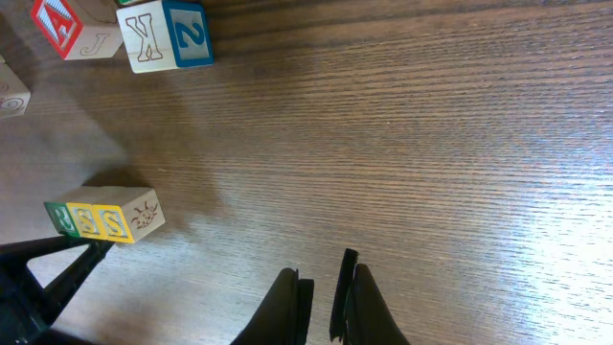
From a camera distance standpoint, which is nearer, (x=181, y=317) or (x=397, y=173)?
(x=397, y=173)

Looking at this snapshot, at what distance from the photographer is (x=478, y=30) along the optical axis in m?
0.128

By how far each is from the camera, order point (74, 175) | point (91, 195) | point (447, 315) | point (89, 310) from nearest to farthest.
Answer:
point (447, 315), point (91, 195), point (74, 175), point (89, 310)

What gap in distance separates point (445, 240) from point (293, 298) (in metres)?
0.123

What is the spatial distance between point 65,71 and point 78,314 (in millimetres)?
294

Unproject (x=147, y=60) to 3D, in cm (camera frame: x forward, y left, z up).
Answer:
(15.6, 7.9, 5.6)

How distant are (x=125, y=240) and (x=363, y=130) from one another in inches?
7.25

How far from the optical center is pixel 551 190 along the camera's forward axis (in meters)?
0.139

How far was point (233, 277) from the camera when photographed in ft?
0.780

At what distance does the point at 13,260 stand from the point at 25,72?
0.143 m

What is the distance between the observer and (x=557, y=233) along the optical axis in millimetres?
144

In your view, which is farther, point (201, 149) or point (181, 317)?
point (181, 317)

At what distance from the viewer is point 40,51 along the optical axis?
0.227 metres

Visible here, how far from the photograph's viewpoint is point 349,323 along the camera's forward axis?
7.7 centimetres

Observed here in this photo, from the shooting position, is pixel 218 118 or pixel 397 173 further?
pixel 218 118

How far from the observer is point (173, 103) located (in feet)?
0.653

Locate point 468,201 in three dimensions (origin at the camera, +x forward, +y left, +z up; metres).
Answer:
(0.154, -0.082, -0.015)

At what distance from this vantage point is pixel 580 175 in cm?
13.3

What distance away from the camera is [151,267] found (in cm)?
27.3

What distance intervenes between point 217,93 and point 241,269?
0.421ft

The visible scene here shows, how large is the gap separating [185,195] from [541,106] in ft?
0.699

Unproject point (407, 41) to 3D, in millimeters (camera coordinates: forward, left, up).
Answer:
(139, -47, 58)

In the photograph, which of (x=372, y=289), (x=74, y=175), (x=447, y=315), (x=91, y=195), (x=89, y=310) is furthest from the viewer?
(x=89, y=310)
